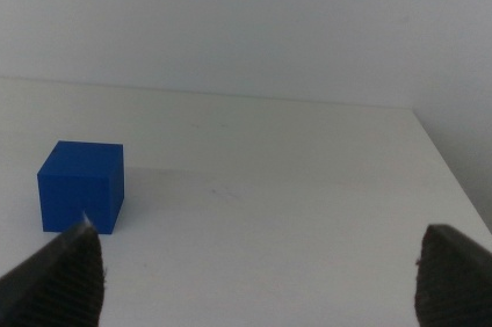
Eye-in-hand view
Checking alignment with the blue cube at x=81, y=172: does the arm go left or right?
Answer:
left
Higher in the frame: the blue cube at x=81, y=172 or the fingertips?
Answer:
the blue cube at x=81, y=172
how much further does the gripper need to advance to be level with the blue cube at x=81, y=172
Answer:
0.236 m
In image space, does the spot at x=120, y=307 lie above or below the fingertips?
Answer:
below
